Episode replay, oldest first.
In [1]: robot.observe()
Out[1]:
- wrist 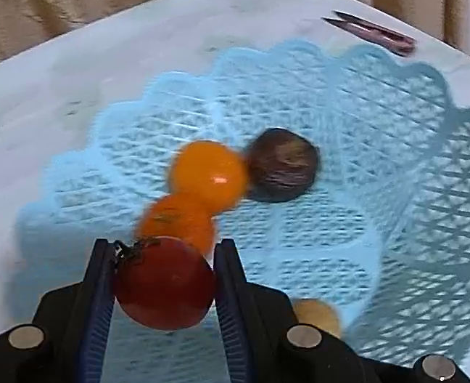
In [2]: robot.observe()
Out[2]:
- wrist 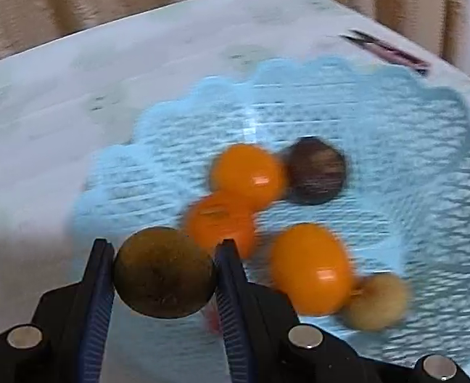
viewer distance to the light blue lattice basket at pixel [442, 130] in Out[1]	19.4 cm.
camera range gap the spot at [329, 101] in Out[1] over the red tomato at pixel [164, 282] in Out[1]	12.9 cm.
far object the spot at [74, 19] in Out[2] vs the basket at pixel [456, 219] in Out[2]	The spot at [74, 19] in Out[2].
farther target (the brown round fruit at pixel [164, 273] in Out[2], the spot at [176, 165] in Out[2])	The spot at [176, 165] in Out[2].
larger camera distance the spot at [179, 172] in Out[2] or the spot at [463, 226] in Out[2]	The spot at [179, 172] in Out[2].
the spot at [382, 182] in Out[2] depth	25.1 cm.
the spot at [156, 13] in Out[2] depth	47.0 cm.
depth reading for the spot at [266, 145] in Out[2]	27.6 cm.
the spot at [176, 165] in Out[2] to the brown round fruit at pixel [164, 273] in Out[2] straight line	15.3 cm.
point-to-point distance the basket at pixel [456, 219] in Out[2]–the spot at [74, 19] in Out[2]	59.2 cm.
